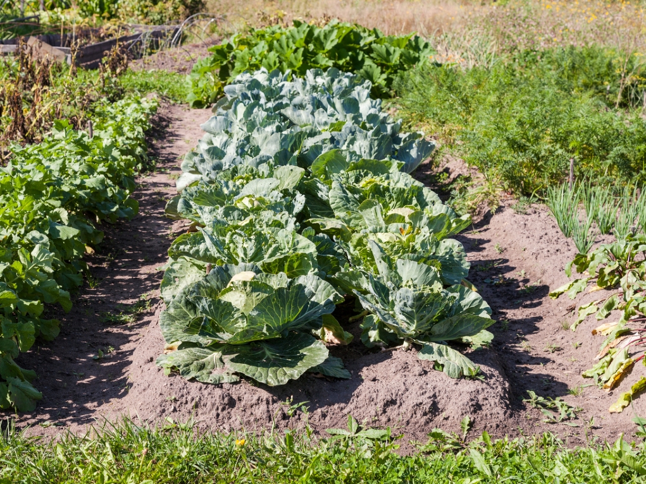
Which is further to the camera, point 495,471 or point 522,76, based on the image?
point 522,76

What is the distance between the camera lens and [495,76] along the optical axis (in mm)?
7114

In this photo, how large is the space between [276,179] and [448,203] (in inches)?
80.9

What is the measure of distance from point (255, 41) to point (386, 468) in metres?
9.31

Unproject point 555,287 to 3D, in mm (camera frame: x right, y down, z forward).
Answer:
(1577, 306, 4340)

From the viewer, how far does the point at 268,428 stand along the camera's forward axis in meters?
2.96

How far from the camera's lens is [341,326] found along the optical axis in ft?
12.5

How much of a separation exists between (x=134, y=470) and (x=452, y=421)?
4.73 ft

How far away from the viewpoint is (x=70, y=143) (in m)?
5.31

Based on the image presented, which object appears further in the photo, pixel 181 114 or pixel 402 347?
pixel 181 114

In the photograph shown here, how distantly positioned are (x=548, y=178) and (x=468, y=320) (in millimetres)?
2849

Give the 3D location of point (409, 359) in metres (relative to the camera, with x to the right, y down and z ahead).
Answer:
(0.45, 0.61, 3.29)

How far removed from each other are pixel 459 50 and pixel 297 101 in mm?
4602

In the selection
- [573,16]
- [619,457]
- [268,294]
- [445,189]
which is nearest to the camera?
[619,457]

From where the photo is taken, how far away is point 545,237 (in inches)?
193

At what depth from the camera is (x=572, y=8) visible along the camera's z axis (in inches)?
583

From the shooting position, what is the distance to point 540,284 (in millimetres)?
4480

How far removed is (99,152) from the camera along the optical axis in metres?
5.46

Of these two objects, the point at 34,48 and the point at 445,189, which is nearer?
the point at 445,189

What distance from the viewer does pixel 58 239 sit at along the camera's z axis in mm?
4217

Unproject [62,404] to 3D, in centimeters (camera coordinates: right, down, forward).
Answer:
(-132, 82, 322)

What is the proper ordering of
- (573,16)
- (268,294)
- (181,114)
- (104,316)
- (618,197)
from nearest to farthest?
(268,294), (104,316), (618,197), (181,114), (573,16)

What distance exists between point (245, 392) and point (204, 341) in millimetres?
333
